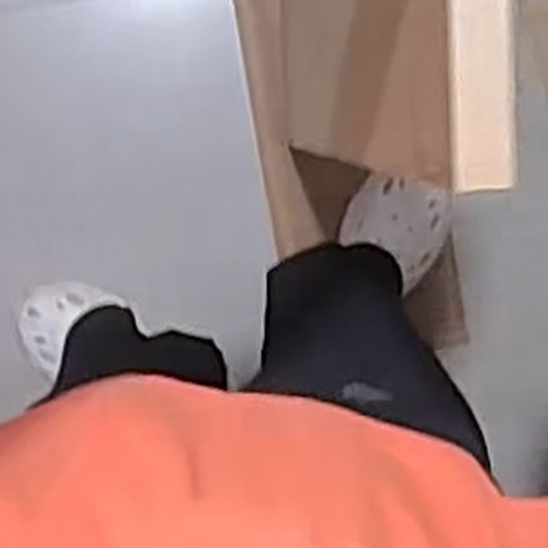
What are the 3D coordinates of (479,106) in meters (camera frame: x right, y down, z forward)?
(0.062, -0.050, 0.335)

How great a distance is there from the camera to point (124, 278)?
1.380 metres

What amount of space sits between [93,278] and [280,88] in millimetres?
320

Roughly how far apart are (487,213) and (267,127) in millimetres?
298

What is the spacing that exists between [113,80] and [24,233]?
0.210 meters

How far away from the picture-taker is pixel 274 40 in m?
1.307

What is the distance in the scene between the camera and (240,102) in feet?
4.369

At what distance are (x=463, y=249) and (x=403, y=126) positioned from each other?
216 mm

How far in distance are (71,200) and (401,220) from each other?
0.397 m

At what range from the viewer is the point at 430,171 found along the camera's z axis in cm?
128.4

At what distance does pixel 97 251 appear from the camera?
1.382 m

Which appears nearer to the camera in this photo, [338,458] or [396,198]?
[338,458]

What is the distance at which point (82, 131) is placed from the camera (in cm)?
136.8

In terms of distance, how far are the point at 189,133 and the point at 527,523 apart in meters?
0.872

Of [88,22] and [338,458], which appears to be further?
[88,22]

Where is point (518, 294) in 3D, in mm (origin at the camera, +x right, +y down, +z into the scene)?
(302, 26, 1389)

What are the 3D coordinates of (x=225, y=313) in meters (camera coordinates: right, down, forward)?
(-0.056, 0.045, 1.363)

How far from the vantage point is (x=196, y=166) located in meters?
1.358

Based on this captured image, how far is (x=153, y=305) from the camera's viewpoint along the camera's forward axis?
1.370 m

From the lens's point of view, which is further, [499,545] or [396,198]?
[396,198]

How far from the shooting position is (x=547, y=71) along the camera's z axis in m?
1.350
